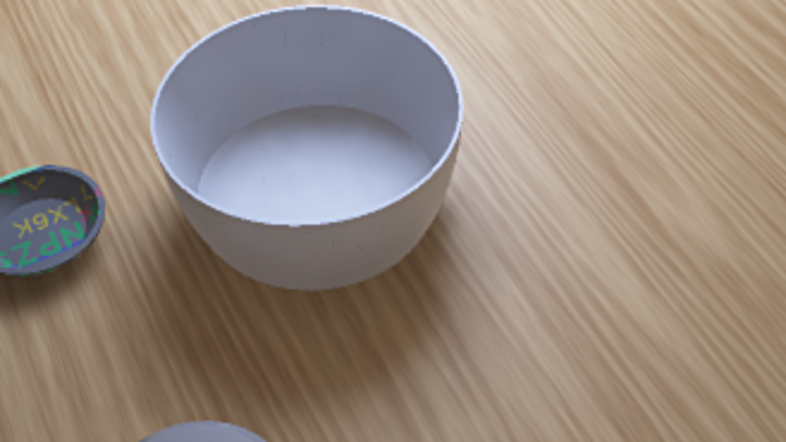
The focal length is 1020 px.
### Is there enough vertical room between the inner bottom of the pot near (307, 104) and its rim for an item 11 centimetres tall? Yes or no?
No.

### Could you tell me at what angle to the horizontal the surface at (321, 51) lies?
81°.

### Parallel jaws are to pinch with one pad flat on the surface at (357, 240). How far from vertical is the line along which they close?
85°.

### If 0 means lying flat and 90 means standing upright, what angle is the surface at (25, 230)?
0°.

